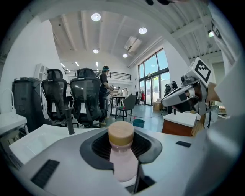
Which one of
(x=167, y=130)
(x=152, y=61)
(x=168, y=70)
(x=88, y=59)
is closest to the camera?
(x=167, y=130)

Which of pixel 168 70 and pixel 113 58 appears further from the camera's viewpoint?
pixel 113 58

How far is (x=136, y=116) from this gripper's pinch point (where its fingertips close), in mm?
2185

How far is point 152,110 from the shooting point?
9.922 ft

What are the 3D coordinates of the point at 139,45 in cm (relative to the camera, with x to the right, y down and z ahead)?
(154.3, -455.0, 385.0)

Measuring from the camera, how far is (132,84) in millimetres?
6140

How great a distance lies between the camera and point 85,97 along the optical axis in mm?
793

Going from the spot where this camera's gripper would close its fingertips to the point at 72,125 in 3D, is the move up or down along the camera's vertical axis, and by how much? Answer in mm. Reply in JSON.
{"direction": "down", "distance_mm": 137}

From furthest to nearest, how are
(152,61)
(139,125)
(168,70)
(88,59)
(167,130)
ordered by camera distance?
1. (88,59)
2. (152,61)
3. (168,70)
4. (139,125)
5. (167,130)

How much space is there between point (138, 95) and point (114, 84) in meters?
2.704

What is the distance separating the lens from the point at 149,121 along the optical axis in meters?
1.685

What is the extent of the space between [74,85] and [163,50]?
5.435m

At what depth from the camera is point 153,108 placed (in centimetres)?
338.4

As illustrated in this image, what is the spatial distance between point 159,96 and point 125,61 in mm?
5154

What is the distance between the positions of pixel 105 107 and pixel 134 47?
18.877ft

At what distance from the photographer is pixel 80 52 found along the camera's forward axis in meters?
4.252

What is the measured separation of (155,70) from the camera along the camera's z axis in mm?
3966

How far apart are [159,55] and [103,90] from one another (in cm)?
500.1

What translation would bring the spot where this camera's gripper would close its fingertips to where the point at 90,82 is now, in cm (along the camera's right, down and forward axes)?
(-44.9, -27.2, 63.7)

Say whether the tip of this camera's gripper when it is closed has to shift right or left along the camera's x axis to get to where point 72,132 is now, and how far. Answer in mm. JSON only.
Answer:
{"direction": "left", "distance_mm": 354}

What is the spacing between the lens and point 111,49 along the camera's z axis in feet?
15.491

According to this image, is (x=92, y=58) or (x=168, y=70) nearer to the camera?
(x=168, y=70)

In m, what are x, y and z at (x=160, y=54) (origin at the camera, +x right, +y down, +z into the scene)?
(2.942, -3.282, 3.210)

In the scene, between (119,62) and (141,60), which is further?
(119,62)

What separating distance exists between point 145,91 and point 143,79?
3.946 feet

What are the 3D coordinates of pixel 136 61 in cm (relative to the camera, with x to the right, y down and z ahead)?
(157.3, -382.5, 529.3)

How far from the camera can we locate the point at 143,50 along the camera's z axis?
394.1 centimetres
